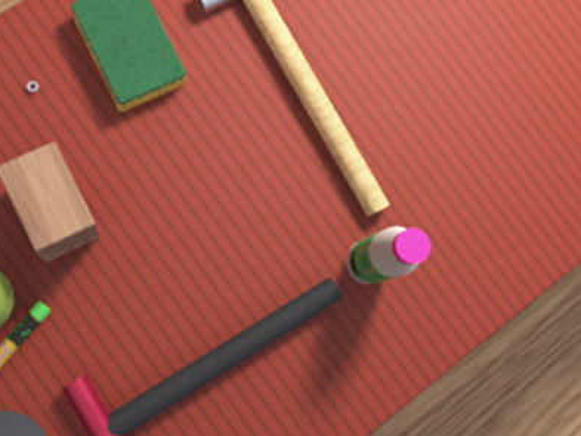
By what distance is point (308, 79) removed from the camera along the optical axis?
2.670ft

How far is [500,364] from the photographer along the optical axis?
1.513 metres

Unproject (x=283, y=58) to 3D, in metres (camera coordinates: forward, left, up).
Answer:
(0.817, 0.008, 0.164)

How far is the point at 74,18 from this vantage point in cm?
79.0

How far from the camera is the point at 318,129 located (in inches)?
32.27

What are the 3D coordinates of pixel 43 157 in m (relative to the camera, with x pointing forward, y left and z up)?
(0.687, 0.216, 0.053)

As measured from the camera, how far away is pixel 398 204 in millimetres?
838

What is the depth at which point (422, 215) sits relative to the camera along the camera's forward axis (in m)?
0.842

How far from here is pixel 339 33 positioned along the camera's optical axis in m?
0.856

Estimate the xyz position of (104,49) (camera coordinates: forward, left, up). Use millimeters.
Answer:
(772, 183, 166)

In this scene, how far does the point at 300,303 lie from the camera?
777mm

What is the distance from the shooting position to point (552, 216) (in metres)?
0.870
